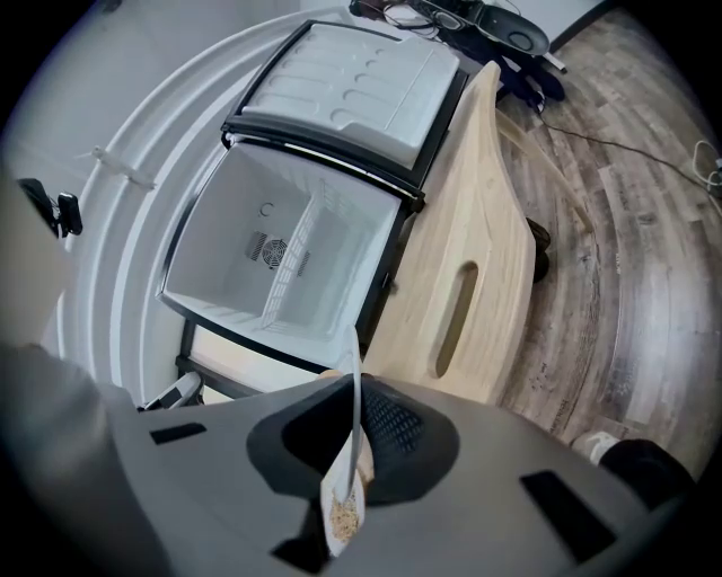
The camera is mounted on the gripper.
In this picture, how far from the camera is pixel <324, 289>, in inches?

20.4

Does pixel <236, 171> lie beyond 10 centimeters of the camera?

yes

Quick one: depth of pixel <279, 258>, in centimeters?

48.7

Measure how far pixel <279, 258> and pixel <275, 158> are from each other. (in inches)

10.9

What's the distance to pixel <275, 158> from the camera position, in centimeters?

30.4

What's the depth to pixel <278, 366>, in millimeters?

1066

